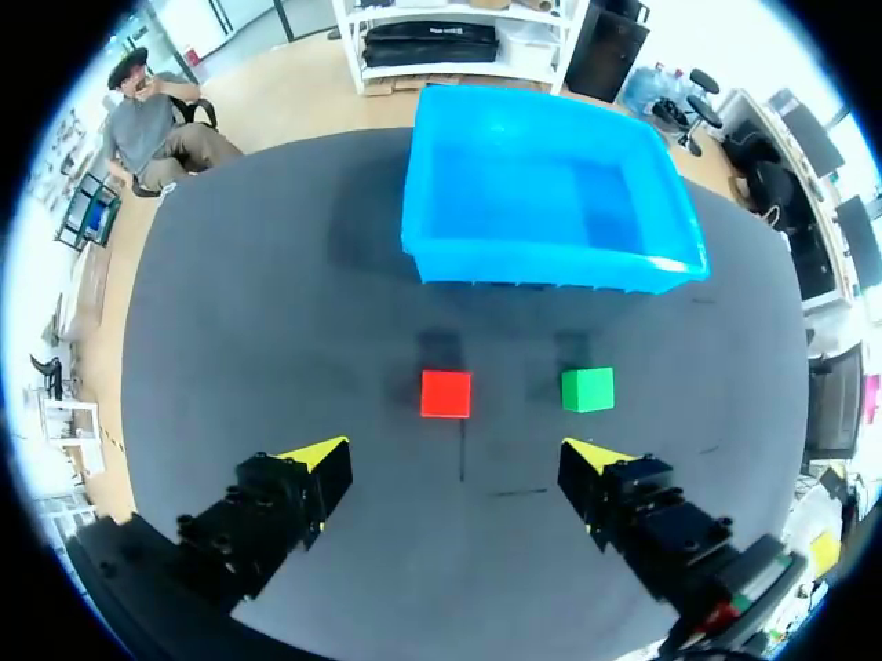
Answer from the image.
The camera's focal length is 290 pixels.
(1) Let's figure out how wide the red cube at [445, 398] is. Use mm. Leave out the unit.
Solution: 29
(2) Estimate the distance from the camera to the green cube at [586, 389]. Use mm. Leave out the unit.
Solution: 181
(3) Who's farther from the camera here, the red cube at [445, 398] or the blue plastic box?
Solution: blue plastic box
